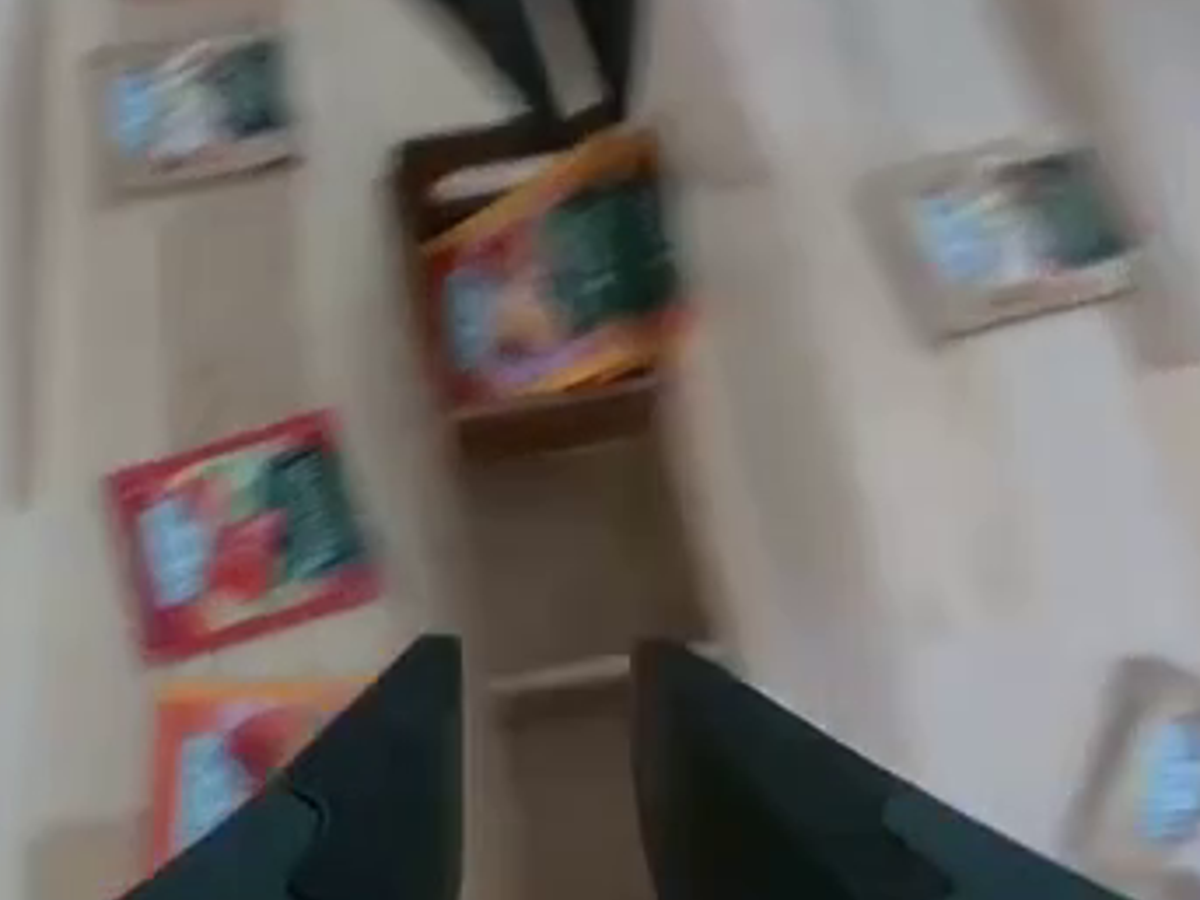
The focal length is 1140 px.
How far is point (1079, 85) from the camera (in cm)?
40.4
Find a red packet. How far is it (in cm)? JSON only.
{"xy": [236, 520], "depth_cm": 35.9}
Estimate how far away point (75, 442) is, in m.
0.375
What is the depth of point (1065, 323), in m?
0.372
